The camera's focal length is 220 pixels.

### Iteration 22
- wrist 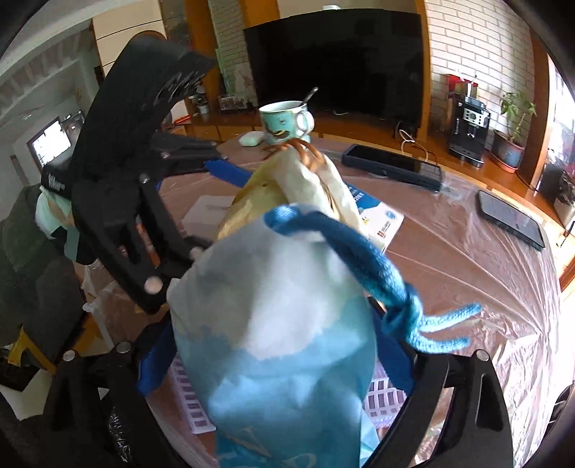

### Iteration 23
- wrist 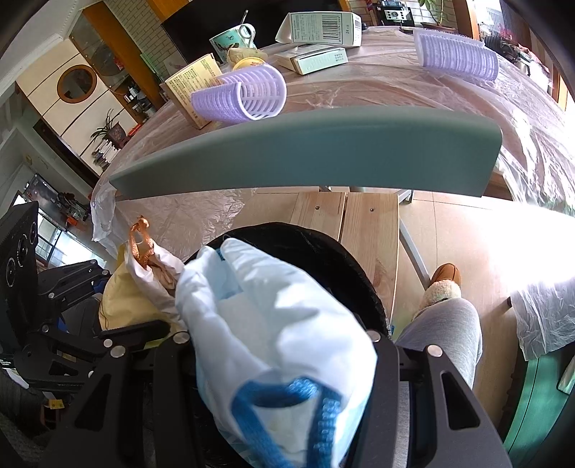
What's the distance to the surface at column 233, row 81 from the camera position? 13.0 centimeters
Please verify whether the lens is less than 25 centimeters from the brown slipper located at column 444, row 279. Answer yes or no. No
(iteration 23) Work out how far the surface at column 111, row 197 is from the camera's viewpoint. 21.6 centimeters
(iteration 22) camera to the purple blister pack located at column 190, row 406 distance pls 12.3 centimeters
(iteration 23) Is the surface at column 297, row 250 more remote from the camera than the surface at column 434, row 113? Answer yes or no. Yes
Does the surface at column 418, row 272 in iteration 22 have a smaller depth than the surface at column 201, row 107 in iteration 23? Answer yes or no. No
